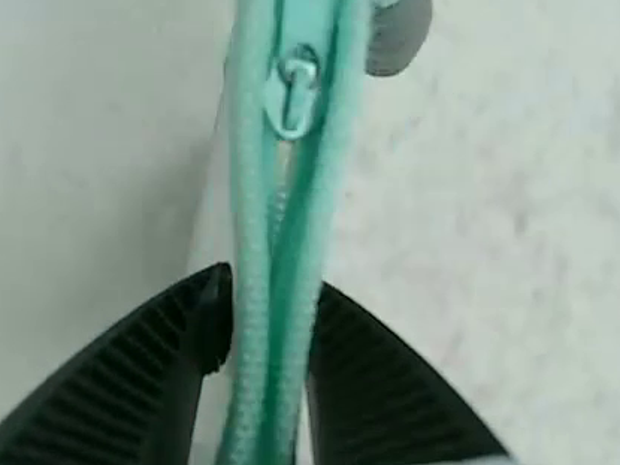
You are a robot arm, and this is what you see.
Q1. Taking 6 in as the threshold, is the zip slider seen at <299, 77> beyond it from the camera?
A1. No

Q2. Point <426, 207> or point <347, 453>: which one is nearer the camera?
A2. Point <347, 453>

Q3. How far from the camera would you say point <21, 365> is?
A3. 13.0 in

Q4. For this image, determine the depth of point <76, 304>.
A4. 12.8 in

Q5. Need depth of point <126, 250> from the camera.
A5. 12.6 in

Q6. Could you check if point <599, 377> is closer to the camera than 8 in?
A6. No

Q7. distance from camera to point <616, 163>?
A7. 11.4 in

